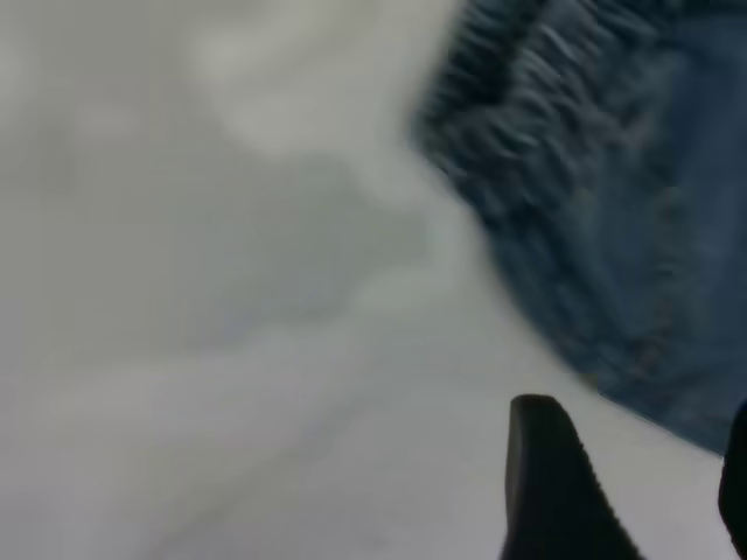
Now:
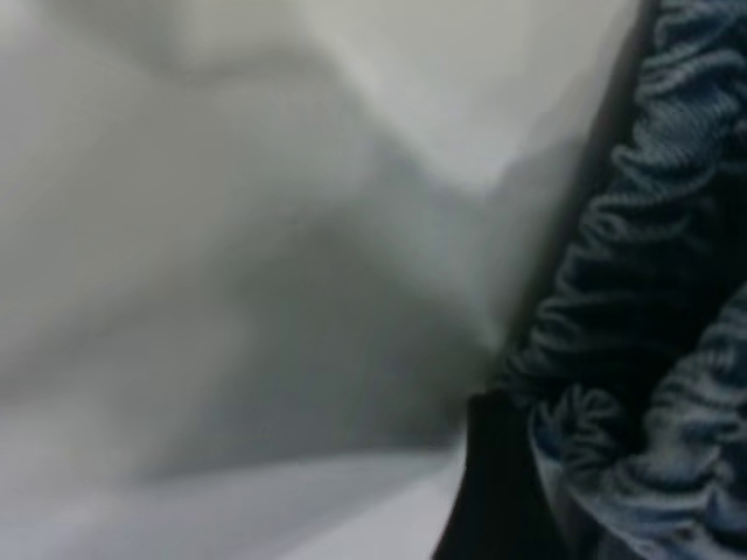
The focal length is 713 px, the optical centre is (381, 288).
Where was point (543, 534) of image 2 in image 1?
on the gripper
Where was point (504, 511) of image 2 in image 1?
on the gripper
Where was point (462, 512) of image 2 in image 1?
on the gripper
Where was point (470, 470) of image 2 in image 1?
on the gripper
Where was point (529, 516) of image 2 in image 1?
on the gripper
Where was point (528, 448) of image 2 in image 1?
on the gripper
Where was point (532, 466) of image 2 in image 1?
on the gripper
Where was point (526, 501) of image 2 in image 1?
on the gripper
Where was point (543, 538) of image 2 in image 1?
on the gripper
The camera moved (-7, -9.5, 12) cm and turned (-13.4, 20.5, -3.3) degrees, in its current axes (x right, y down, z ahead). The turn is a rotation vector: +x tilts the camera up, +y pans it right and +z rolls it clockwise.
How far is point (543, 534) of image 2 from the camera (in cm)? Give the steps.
Match in image 1: it moves with the camera, so can't triangulate
Depth by eye ≈ 8.5 cm
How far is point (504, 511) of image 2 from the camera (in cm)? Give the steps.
Match in image 1: it moves with the camera, so can't triangulate
Depth by eye ≈ 8.9 cm
